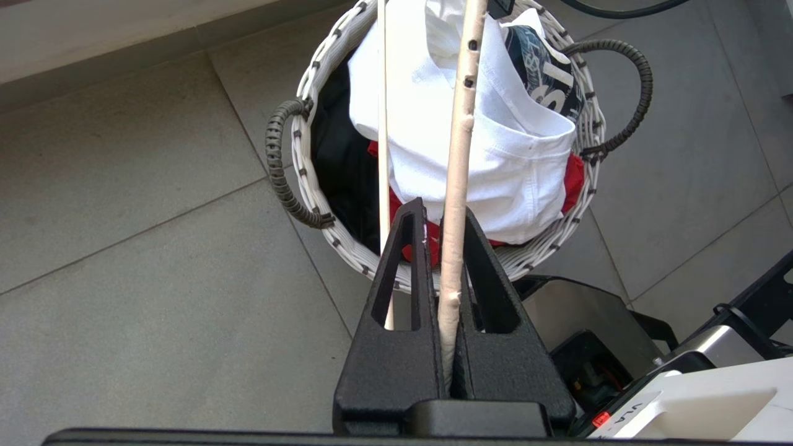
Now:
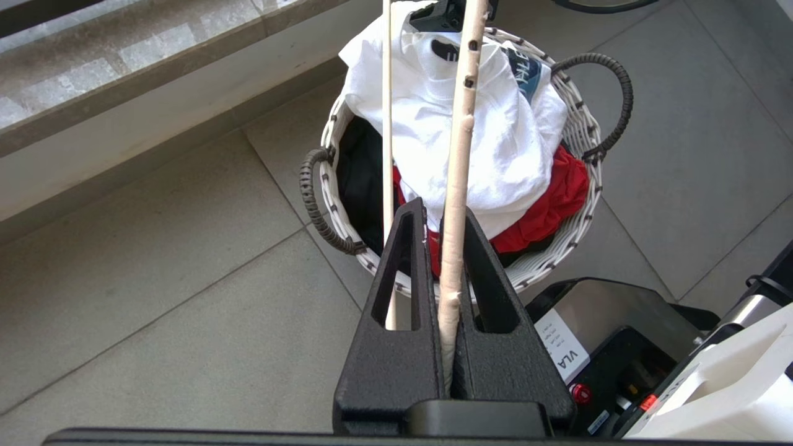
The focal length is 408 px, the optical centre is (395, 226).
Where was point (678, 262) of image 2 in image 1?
[639, 264]
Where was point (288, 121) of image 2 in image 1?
[262, 52]
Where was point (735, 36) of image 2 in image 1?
[741, 42]
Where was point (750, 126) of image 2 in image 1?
[734, 138]
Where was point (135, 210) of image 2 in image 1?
[69, 129]
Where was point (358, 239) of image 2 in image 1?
[326, 210]
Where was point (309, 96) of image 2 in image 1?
[290, 27]
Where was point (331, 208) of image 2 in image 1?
[299, 172]
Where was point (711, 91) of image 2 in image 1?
[706, 97]
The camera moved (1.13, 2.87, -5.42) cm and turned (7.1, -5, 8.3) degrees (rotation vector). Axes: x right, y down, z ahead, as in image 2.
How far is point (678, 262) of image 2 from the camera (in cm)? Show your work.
Same point in image 1: (639, 264)
Lens distortion: small
Without the rotation = (639, 264) rotated by (-7.1, 5, -8.3) degrees = (701, 278)
Shift in x = 701 − 678 = 23 px
Pixels from centre = 701 − 395 = 306 px
Depth = (focal length × move right − pixels from centre × move ahead) ÷ shift = (408 × 1.13 − 306 × (-5.42)) ÷ 23 = (461.04 − (-1658.52)) ÷ 23 = 2119.56 ÷ 23 = 92.2 cm
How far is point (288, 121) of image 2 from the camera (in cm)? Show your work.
Same point in image 1: (262, 52)
Lens distortion: small
Without the rotation = (262, 52) rotated by (-7.1, 5, -8.3) degrees = (286, 129)
Shift in y = 129 − 121 = 8 px, too small to triangulate
Depth ≈ 80.4 cm
